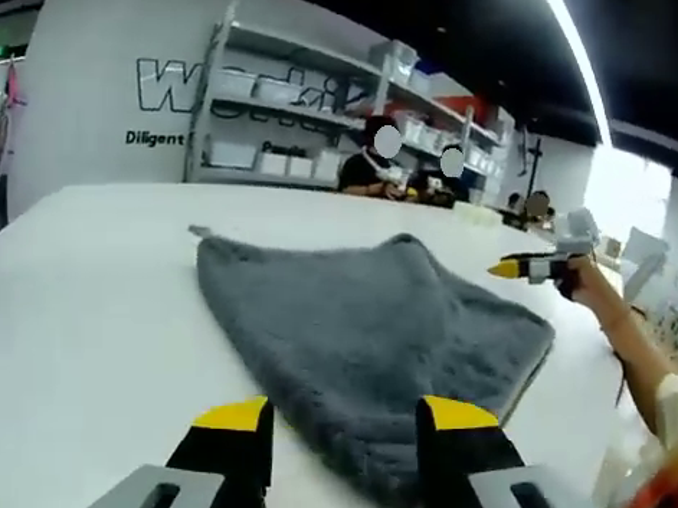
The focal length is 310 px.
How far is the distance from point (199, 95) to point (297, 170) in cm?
113.6

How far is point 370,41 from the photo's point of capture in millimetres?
2953

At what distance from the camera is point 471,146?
11.883 feet

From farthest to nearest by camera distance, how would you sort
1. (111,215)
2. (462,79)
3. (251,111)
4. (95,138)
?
(462,79) → (251,111) → (95,138) → (111,215)

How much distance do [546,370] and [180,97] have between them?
9.269ft

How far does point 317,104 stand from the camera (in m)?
2.902

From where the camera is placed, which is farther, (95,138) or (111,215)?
(95,138)

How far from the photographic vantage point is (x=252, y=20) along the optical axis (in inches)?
85.24

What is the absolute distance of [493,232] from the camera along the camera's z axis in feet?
4.135

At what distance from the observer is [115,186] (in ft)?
2.542

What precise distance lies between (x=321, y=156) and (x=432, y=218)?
1740mm

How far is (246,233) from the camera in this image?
512 mm

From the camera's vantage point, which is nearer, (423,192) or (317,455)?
(317,455)

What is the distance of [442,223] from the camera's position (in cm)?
111.1

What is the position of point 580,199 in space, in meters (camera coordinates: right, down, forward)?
(4.518, -1.091, 4.355)

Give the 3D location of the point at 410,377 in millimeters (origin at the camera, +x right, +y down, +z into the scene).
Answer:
(49, 83, 191)

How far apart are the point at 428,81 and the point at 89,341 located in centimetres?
361.0

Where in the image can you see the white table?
(64, 311)
